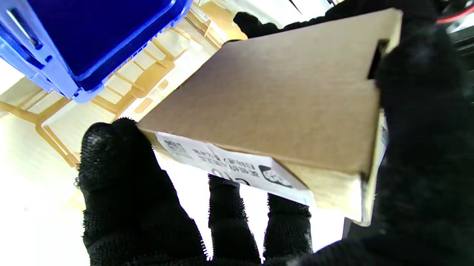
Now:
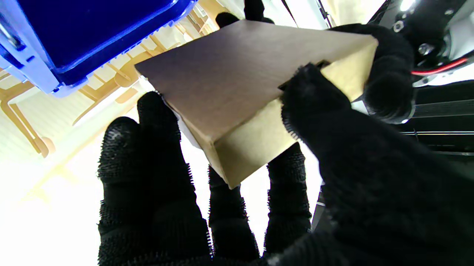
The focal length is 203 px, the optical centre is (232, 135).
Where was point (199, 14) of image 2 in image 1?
[201, 19]
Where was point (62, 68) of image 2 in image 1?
[79, 76]
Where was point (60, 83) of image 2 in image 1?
[79, 88]
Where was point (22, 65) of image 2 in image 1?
[43, 66]
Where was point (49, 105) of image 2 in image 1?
[77, 124]
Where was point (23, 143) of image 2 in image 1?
[58, 160]
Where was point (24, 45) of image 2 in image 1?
[41, 44]
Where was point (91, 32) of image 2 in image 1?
[101, 40]
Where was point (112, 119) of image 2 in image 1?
hidden
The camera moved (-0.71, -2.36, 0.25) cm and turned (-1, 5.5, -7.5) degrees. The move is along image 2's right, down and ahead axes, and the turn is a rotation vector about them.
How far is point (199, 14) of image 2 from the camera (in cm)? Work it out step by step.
Match in image 1: (201, 19)
Lens distortion: small
Corrected for the turn = (201, 19) rotated by (1, -5.5, 7.5) degrees = (197, 8)
Disparity in y = 8 − 14 = -6 px, too small to triangulate
Estimated depth ≈ 80.4 cm
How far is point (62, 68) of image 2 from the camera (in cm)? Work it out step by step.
Match in image 1: (79, 76)
Lens distortion: small
Corrected for the turn = (79, 76) rotated by (1, -5.5, 7.5) degrees = (55, 45)
Disparity in y = 45 − 68 = -23 px
Pixels from centre = 45 − 135 = -90 px
Depth = (focal length × move down − pixels from centre × move ahead) / disparity = (203 × (-2.36) − (-90) × 0.25) / (-23) = (-479.08 − (-22.5)) / (-23) = -456.58 / (-23) = 19.9 cm
